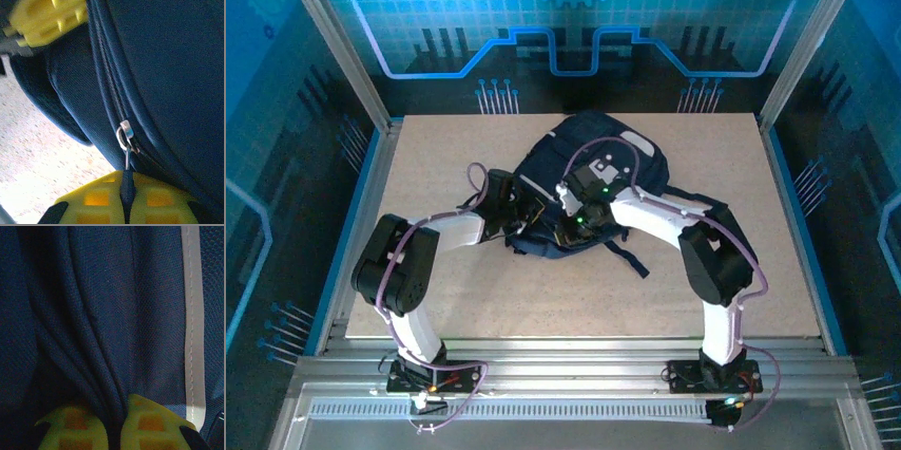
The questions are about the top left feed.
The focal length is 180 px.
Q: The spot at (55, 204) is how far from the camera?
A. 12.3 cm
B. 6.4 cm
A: B.
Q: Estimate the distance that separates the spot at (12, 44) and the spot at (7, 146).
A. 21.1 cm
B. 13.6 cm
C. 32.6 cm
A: A.
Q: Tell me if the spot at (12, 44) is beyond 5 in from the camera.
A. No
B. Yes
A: A.
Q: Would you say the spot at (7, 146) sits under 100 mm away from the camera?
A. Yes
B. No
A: B.
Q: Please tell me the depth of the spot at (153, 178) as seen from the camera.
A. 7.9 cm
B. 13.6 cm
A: A.
